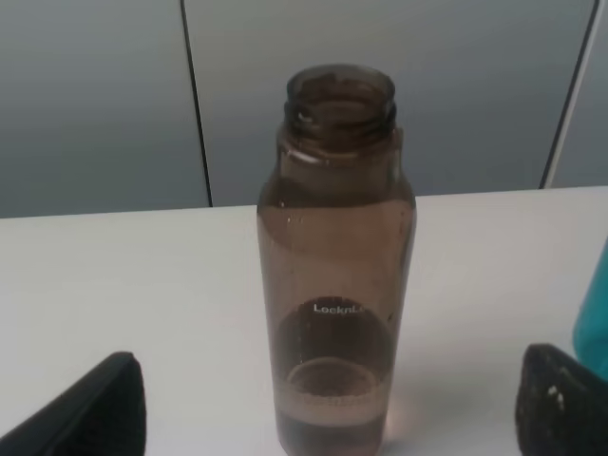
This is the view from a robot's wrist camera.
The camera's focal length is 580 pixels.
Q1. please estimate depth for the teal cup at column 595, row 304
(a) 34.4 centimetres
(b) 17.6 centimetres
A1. (a) 34.4 centimetres

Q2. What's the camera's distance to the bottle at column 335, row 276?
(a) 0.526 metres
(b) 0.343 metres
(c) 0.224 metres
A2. (c) 0.224 metres

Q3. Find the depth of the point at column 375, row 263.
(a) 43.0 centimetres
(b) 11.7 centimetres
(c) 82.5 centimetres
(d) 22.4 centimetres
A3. (d) 22.4 centimetres

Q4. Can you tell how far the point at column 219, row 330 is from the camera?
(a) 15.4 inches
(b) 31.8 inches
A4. (a) 15.4 inches

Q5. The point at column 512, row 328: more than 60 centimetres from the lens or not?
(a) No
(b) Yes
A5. (a) No

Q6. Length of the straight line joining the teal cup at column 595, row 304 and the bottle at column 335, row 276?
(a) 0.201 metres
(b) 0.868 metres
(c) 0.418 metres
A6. (a) 0.201 metres

